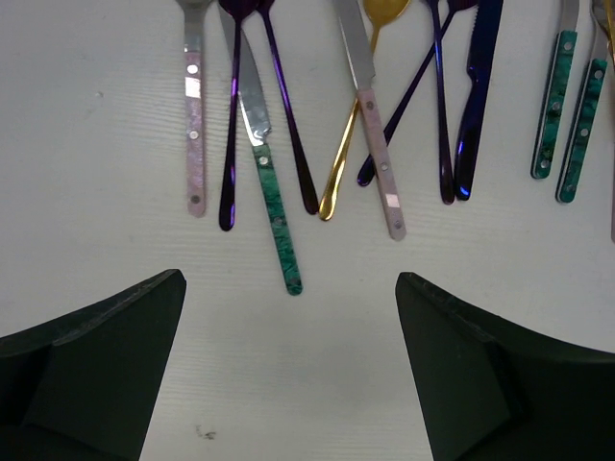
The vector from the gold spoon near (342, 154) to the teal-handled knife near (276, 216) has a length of 7 cm.
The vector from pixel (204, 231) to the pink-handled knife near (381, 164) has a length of 14 cm.
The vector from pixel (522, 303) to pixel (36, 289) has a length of 38 cm.
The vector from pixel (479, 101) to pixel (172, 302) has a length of 27 cm.
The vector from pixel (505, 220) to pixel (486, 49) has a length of 13 cm.
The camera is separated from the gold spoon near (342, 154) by 29 cm.
